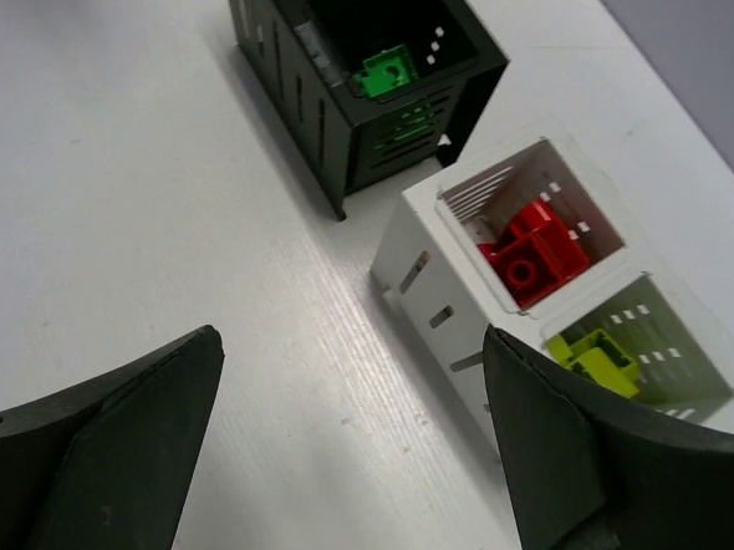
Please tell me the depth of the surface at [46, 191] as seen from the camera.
About 36.8 centimeters.

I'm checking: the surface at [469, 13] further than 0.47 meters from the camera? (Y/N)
N.

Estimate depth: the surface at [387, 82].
About 35.3 centimeters.

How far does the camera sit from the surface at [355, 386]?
About 34.9 centimeters.

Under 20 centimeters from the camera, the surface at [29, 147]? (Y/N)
N.

